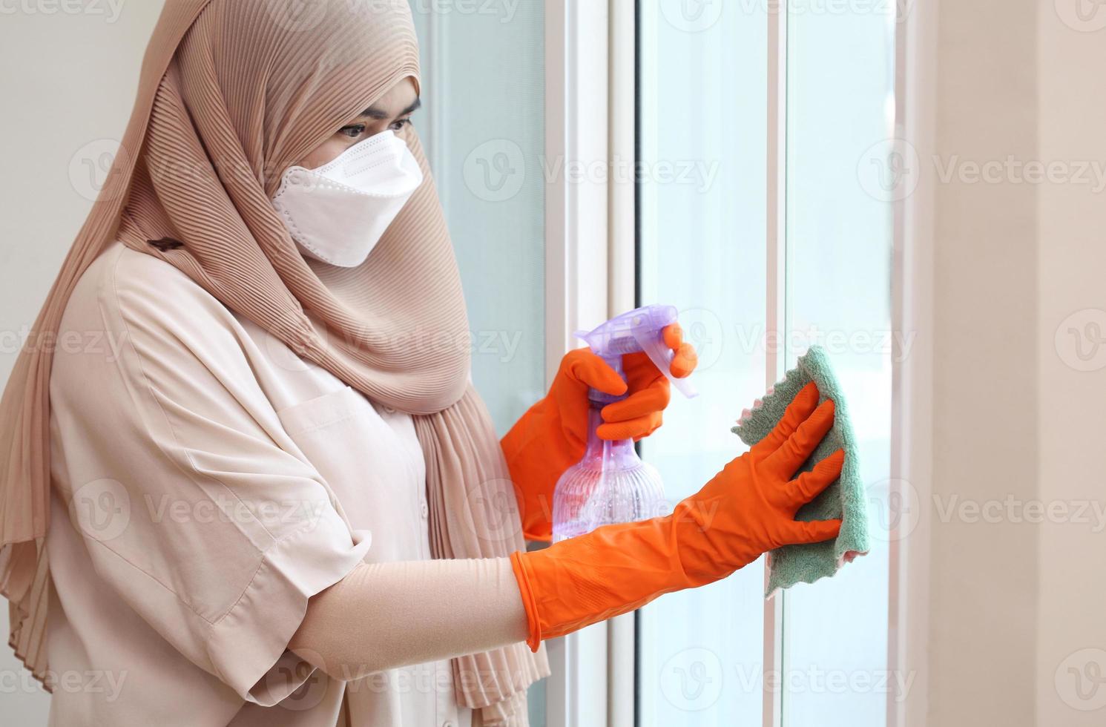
viewer distance to the spray bottle at (606,458) (millimetres): 1067
the purple spray nozzle grip opening (millimetres): 79
line length the orange rubber glove at (687,533) to the spray bottle at (606,458) (millimetres): 150
the spray bottle at (606,458) maximum length (millimetres): 191
measured distance the blouse sleeve at (189,477) to the purple spray nozzle at (633,342) (millimetres): 369
